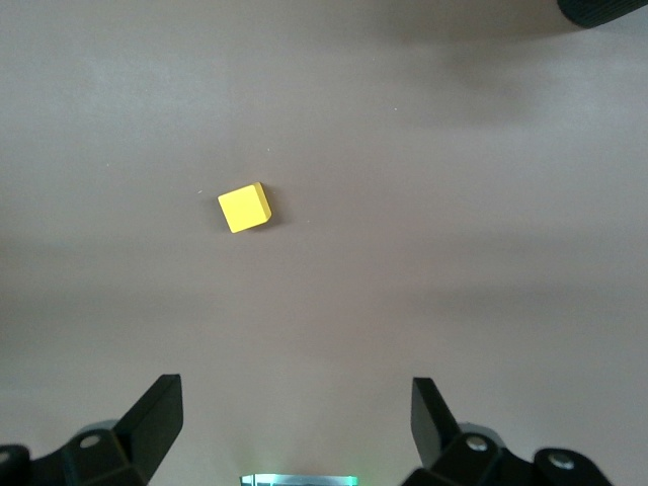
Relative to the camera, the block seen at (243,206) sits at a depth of 49 centimeters.
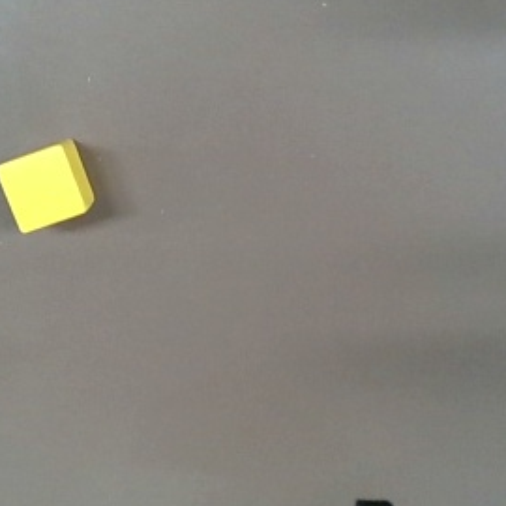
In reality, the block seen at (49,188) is 6 centimeters wide.
